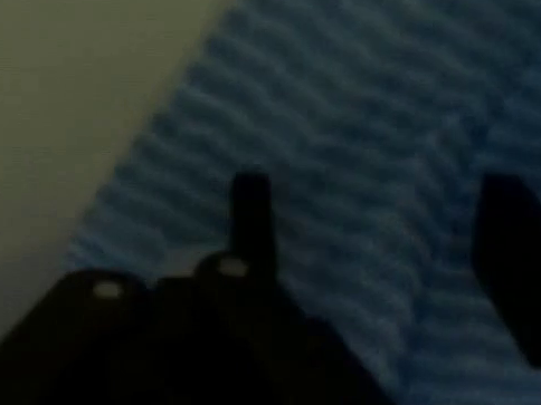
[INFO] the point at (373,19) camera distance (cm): 14.1
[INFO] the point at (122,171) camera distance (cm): 14.9
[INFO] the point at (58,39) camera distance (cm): 13.5
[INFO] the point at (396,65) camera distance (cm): 14.5
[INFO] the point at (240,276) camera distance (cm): 12.4
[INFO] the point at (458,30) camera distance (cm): 14.5
